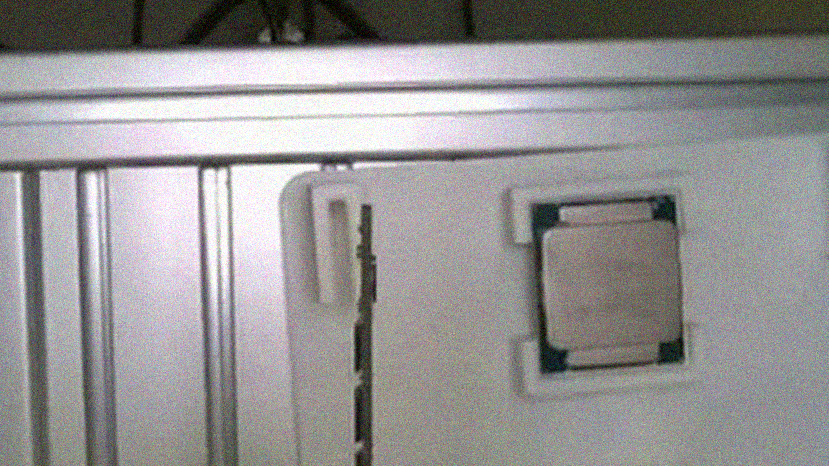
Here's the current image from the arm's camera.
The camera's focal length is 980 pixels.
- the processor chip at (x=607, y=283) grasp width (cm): 4
